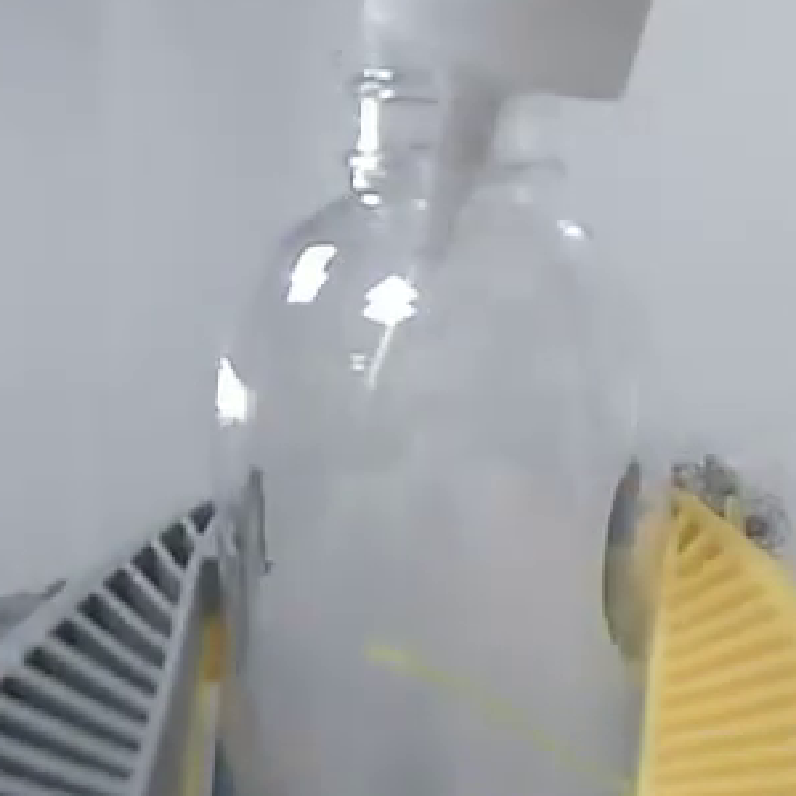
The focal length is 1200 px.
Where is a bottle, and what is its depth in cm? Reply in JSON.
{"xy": [428, 717], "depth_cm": 12.9}
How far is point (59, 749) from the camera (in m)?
0.108
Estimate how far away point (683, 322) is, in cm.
135.3
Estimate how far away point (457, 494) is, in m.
0.126
